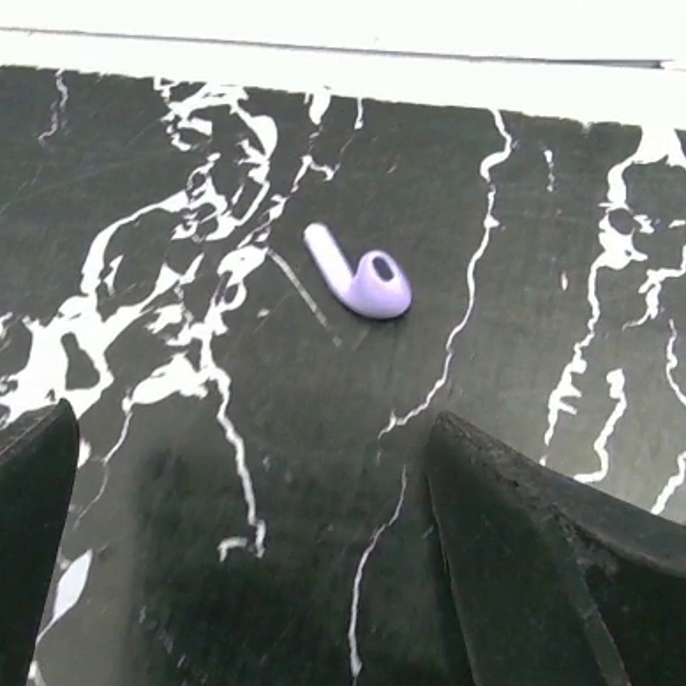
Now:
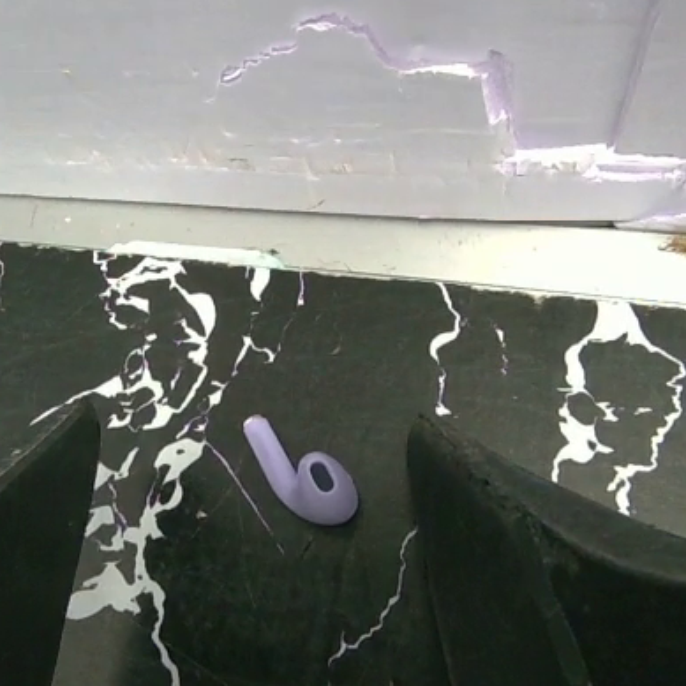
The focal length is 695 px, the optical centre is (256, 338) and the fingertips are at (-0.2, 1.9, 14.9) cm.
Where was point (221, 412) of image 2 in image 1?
[281, 223]
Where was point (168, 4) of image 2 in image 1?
out of view
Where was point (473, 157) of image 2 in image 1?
out of view
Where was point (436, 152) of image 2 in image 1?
out of view
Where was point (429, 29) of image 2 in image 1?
out of view
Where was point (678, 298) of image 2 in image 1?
out of view
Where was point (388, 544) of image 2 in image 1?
[436, 336]
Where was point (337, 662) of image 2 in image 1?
[387, 435]
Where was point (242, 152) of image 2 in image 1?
out of view
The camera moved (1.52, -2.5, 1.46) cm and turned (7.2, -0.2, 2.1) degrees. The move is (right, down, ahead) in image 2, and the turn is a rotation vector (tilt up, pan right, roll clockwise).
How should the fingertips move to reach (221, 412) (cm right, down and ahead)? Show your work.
In image 1: (281, 223)
Lens distortion: small
With the camera's turn undone = (281, 223) rotated by (-7.2, 0.2, -2.1) degrees = (281, 310)
Disparity in y = 310 - 412 = -102 px
Pixels from centre = 310 - 338 = -28 px
Depth = (focal length * move down - pixels from centre * move ahead) / disparity = (695 * (-2.5) - (-28) * 1.46) / (-102) = (-1737.5 - (-40.88)) / (-102) = -1696.62 / (-102) = 16.6 cm
Right of the camera = (x - centre x) * depth / focal length = (221 - 256) * 16.6 / 695 = -0.8 cm
Down from the camera = (y - centre y) * depth / focal length = (412 - 338) * 16.6 / 695 = 1.8 cm
Offset = (right, down, depth) - fingertips = (-0.8, 1.8, 16.6) - (-0.2, 1.9, 14.9) = (-0.6, -0.1, 1.7) cm
Is that point where the fingertips would close? maybe
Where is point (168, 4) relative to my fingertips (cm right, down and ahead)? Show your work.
In image 1: out of view, so can't triangulate
Estimated depth ~ 15.3 cm
Right of the camera = (x - centre x) * depth / focal length = (168 - 256) * 15.3 / 695 = -1.9 cm
Down from the camera = (y - centre y) * depth / focal length = (4 - 338) * 15.3 / 695 = -7.4 cm
Offset = (right, down, depth) - fingertips = (-1.9, -7.4, 15.3) - (-0.2, 1.9, 14.9) = (-1.7, -9.3, 0.4) cm
Is that point where the fingertips would close? no
